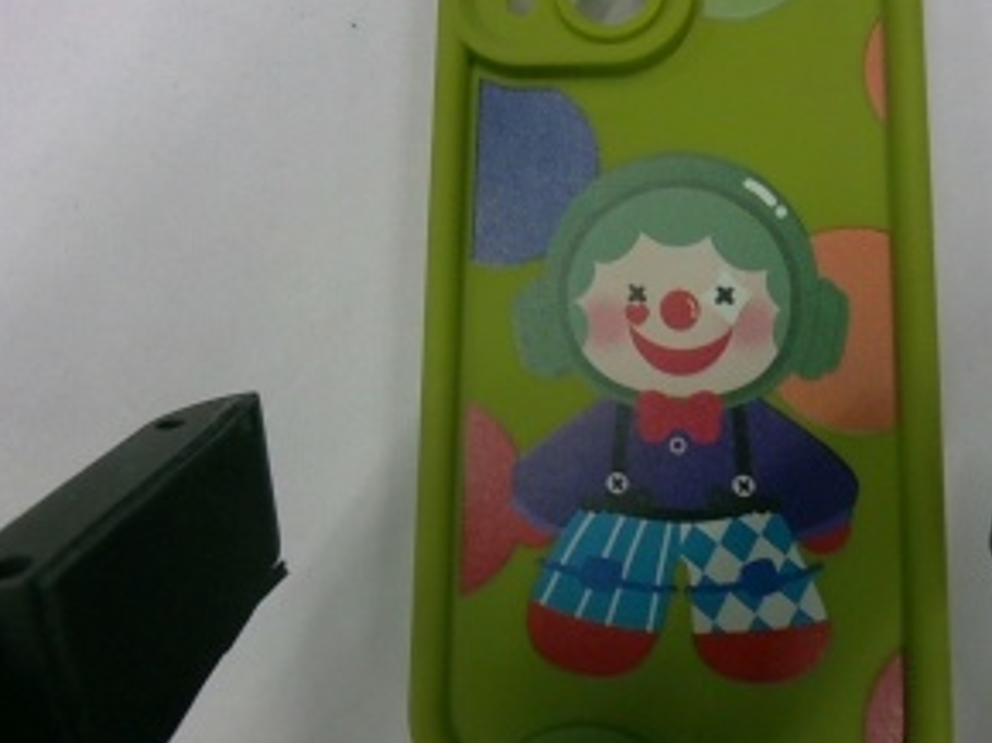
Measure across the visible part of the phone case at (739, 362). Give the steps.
Actual size ≈ 7.8 cm
Edges: (425, 362), (935, 362)
Size in the image = 935 - 425 = 510 px
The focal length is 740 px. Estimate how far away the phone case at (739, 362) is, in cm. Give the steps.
Depth = focal length · actual size / size in the image = 740 · 7.8 / 510 = 11.3 cm
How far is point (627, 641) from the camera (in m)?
0.109
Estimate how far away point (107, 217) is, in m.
0.135
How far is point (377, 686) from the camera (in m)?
0.121
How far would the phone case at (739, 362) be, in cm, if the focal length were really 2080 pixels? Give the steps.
Depth = focal length · actual size / size in the image = 2080 · 7.8 / 510 = 31.8 cm
